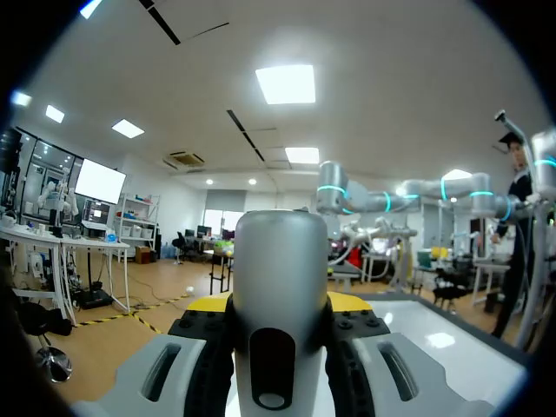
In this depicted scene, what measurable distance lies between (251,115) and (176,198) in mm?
3865

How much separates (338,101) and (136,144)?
397.6 centimetres

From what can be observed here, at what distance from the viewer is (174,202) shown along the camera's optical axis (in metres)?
4.80

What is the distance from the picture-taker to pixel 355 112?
2004 mm

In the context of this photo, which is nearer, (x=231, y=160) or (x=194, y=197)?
(x=231, y=160)

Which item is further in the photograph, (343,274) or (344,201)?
(343,274)

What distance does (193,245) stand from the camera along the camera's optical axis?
15.647 feet

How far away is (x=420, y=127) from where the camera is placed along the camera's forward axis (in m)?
1.88

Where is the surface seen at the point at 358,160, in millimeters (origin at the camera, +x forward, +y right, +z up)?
(3313, 1501, 1081)

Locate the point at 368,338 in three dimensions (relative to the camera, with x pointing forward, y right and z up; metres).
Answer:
(0.056, 0.035, -0.050)

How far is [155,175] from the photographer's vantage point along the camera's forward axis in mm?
4088

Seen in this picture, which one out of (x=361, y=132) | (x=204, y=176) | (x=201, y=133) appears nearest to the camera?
(x=361, y=132)

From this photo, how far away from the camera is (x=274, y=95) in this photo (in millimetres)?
1773

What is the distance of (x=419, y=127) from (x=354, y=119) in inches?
39.88

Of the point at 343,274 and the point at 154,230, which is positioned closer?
the point at 343,274

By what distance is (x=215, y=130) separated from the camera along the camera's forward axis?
268.6 centimetres

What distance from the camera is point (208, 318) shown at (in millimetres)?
75

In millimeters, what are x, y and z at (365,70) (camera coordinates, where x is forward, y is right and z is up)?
(1297, 843, 1466)

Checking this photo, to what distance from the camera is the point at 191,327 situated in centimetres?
6.6

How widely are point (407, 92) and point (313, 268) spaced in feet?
7.83

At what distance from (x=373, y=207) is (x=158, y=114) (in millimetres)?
3066

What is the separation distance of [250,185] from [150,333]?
4600mm

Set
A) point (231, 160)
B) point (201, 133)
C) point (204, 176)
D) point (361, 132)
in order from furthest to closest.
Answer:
point (204, 176), point (231, 160), point (201, 133), point (361, 132)
